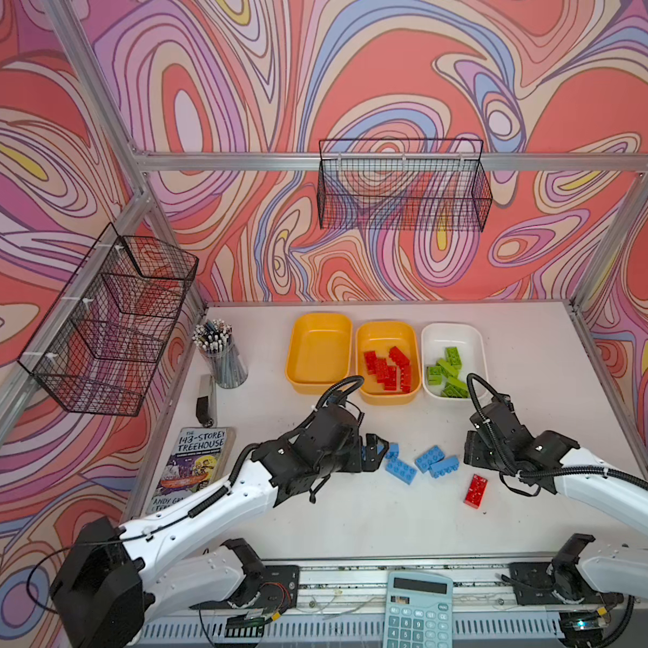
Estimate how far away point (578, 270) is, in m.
1.21
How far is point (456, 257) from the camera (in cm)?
117.7
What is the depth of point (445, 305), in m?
1.29
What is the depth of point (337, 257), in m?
1.16
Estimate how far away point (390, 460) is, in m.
0.90
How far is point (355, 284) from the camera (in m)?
1.25
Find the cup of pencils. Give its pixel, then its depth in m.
(214, 339), 0.915 m
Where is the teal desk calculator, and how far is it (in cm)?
(419, 603), 70.9 cm
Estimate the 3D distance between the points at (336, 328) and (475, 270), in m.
0.46
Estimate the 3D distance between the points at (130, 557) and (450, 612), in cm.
54.7
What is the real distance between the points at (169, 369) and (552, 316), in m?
1.16
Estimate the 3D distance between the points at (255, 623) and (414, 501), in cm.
37.2
